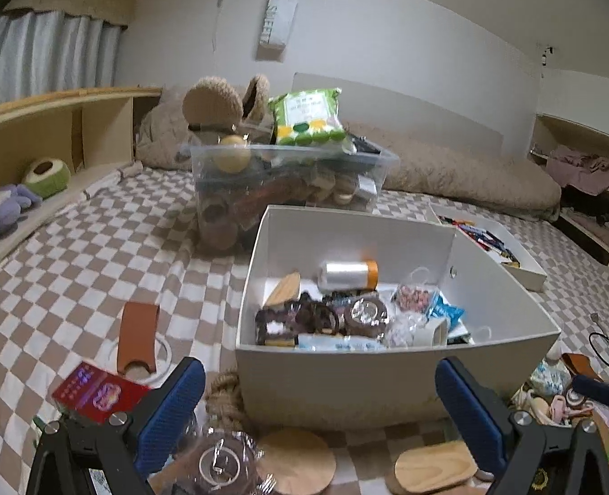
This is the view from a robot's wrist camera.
Query: How far away from the viewer does point x=249, y=72 sit? Report lengths in millimetres. Just the number.
Result: 1037
Query: Need the camera-distance difference: the white box at pixel x=379, y=388 minus point x=114, y=461. Report lengths in millimetres. Just the number.
Result: 138
Query: Along the optical axis, what's the offset from point x=456, y=361 to point x=254, y=450? Report lengths in millimetres. Just the number.
Result: 63
Query: Find the distance between the white box at pixel x=379, y=388 and point x=401, y=147. Report lengths in millimetres. Just the number.
Result: 997
Query: How far back from the lens is point x=394, y=144? Report lengths in millimetres. Just the number.
Result: 1000
